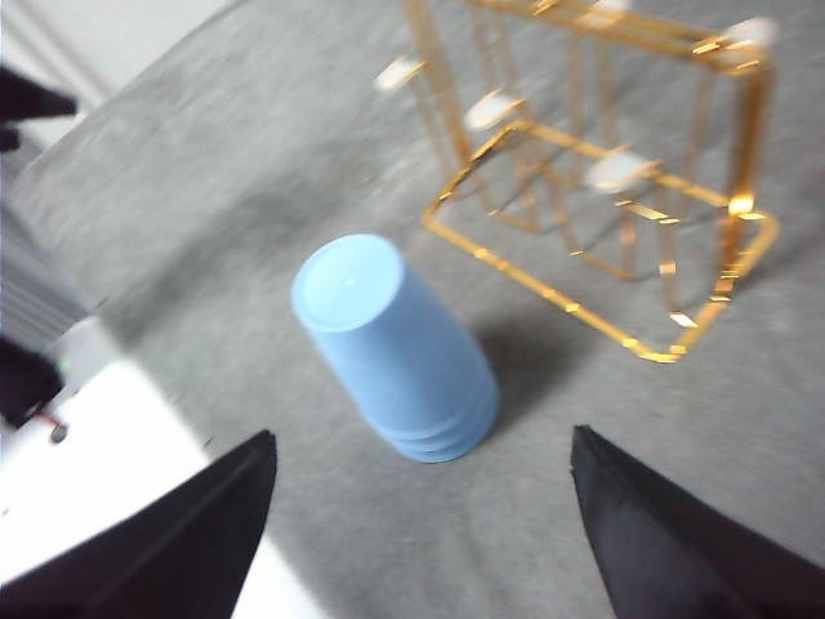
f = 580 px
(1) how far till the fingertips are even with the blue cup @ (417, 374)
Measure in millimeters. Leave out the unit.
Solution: 165
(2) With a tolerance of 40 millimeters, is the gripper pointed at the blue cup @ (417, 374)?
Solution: Nope
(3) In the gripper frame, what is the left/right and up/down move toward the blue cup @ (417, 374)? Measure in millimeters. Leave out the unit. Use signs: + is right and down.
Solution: [-4, 70]
